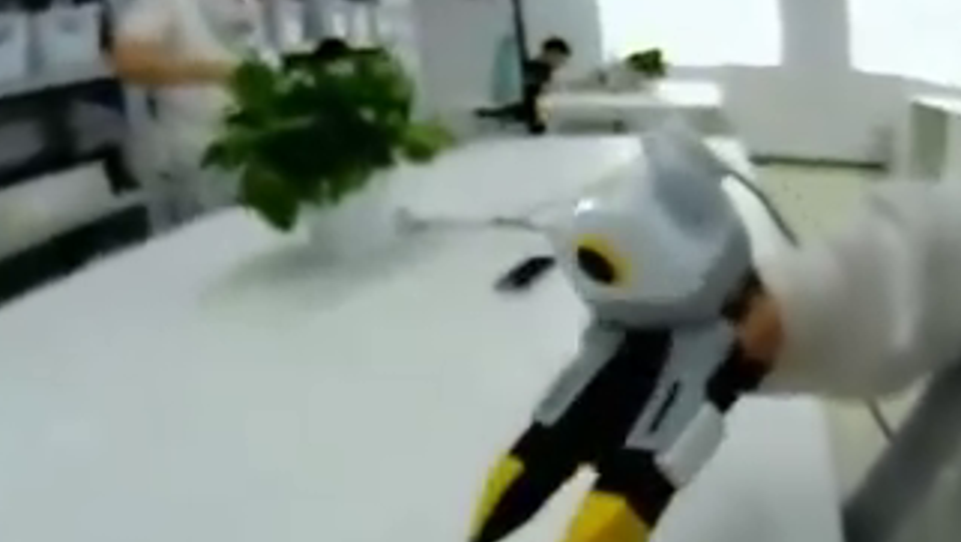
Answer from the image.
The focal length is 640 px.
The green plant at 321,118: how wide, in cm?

Around 29.0 centimetres, I'd say.

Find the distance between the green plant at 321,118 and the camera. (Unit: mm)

804 millimetres, roughly.

